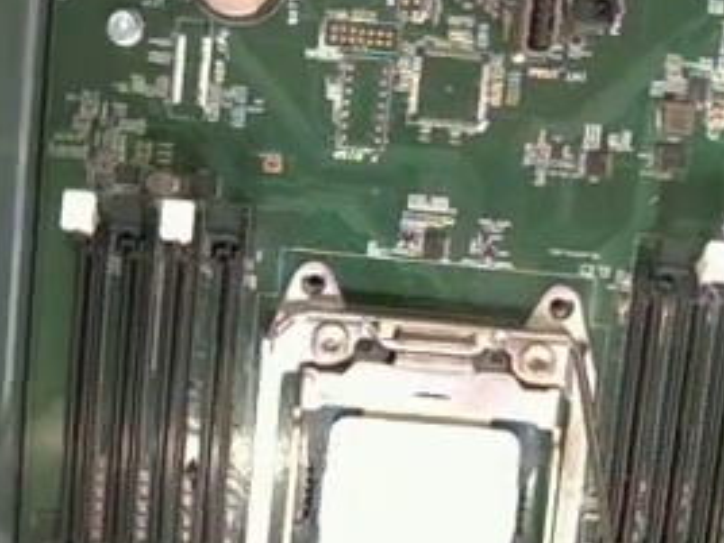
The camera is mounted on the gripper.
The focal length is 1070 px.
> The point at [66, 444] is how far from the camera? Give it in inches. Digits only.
9.6
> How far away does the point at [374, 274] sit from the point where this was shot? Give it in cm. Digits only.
24.5
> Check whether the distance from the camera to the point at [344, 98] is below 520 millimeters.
yes
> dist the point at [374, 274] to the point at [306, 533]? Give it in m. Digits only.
0.062
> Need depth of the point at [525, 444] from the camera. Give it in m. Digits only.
0.245
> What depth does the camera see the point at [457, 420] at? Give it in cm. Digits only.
24.2
